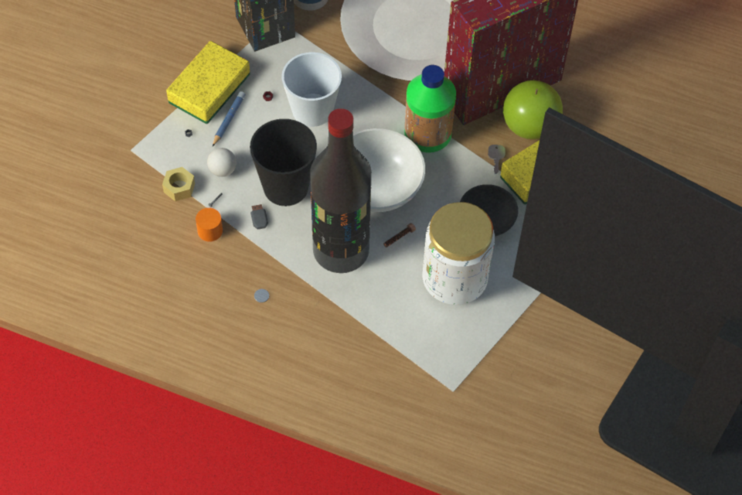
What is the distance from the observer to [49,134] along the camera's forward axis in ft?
6.883

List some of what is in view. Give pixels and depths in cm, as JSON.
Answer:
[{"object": "ball", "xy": [221, 162], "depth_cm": 203.3}, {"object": "bottle", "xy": [430, 110], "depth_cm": 200.6}]

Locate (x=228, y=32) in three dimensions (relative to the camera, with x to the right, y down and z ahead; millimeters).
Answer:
(-209, -314, 2194)

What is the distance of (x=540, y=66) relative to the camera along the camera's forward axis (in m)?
2.094

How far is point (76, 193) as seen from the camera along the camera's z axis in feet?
6.725

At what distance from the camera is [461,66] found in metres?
2.026

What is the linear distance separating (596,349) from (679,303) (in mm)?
270

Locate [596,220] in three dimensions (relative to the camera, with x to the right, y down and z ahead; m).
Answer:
(0.249, -0.029, 1.655)

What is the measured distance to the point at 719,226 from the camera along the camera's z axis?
1.533m

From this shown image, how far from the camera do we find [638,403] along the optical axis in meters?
1.894

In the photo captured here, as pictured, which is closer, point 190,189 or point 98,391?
point 190,189

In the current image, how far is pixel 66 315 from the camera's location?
1955 mm

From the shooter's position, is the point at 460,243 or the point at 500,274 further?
the point at 500,274

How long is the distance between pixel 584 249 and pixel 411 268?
342mm

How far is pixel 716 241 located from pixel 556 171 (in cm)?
18.9

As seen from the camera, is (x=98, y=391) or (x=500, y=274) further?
(x=98, y=391)

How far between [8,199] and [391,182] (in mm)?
523

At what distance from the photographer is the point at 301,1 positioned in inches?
86.76
